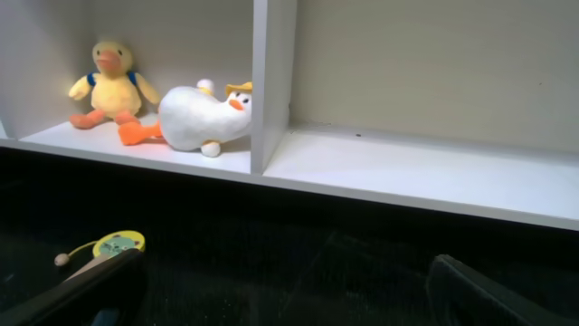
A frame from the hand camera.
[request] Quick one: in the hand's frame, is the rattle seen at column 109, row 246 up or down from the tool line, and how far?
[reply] 15.8 cm down
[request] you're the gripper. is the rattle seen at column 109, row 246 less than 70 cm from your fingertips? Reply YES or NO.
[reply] YES
